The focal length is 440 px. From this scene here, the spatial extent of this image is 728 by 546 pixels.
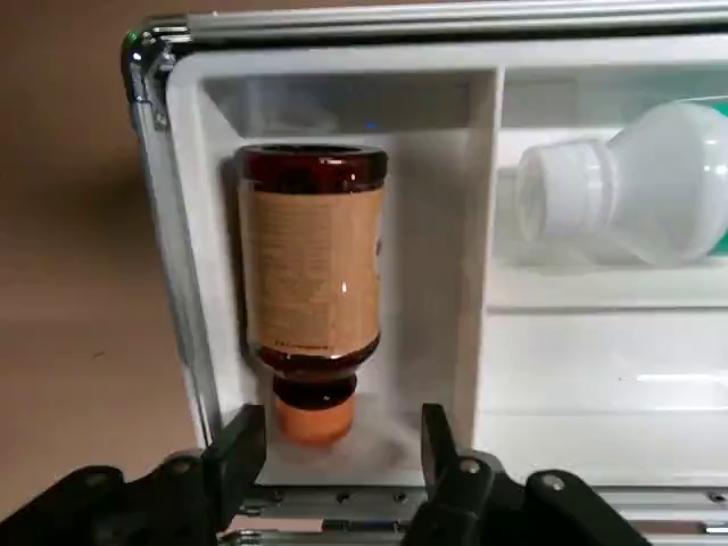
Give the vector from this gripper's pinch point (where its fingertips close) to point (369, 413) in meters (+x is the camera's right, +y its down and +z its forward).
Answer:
(0.010, 0.004, 0.022)

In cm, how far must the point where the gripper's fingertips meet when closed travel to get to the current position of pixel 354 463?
1.9

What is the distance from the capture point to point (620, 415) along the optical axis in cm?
18.3

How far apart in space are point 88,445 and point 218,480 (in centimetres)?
25.5

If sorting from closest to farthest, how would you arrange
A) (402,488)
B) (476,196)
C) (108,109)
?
(476,196) → (402,488) → (108,109)

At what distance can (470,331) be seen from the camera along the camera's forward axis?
15.2 cm

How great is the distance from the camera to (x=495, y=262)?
160 millimetres

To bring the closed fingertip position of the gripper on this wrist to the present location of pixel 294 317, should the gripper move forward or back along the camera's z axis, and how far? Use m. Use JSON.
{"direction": "back", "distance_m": 0.029}

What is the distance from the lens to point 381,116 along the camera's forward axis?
144 mm

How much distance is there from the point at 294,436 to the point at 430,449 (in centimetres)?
5.4

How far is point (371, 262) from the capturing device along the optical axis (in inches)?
5.14

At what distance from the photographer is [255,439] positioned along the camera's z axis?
0.138 metres

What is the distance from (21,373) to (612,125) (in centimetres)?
35.2

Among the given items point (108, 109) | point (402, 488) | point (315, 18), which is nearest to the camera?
point (315, 18)

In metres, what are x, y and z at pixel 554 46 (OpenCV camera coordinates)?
(0.045, -0.056, 0.105)

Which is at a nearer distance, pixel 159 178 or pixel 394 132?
pixel 159 178

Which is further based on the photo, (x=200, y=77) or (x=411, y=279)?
(x=411, y=279)

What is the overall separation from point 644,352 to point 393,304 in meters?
0.103

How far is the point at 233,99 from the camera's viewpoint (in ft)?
0.434

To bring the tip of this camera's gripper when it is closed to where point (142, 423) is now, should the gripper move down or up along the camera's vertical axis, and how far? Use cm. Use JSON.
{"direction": "down", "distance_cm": 4.6}

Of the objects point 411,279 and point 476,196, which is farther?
point 411,279

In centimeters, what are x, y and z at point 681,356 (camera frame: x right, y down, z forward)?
(12.6, 3.1, 17.4)

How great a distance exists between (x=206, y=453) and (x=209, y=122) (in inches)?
3.50

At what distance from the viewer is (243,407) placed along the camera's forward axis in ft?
0.458

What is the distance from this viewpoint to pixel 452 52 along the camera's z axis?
10.7cm

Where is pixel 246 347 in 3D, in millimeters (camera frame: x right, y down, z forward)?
(-41, 23, 150)

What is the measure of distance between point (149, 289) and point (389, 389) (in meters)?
0.163
